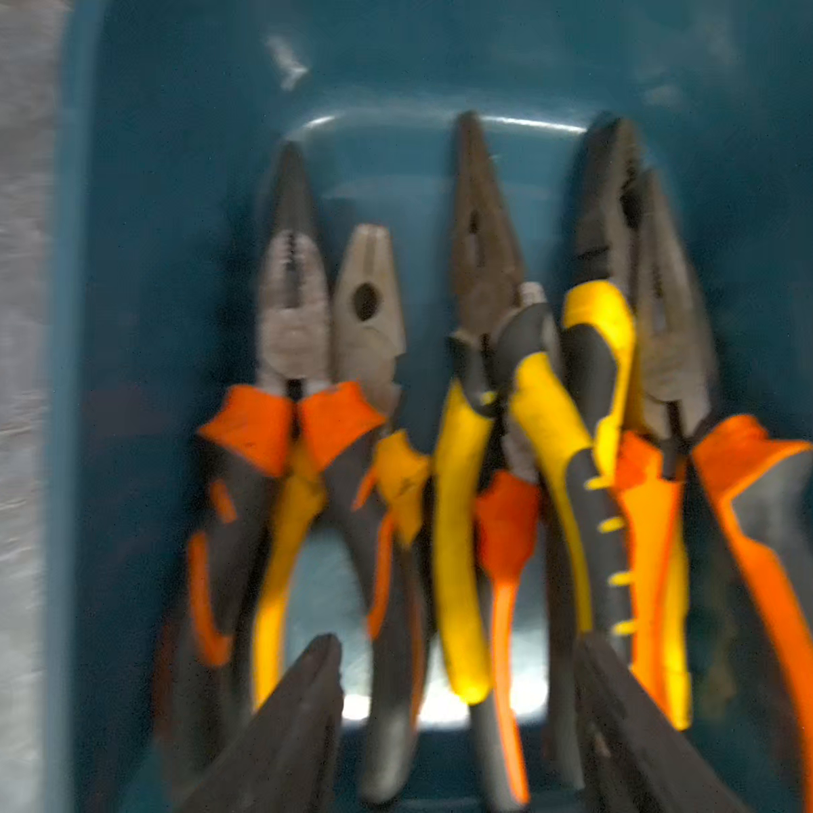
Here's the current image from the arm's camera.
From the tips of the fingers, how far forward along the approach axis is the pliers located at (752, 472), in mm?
19 mm
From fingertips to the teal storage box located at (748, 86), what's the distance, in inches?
5.8 in
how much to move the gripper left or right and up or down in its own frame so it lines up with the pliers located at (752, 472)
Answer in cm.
6.6 cm right, 3.0 cm up
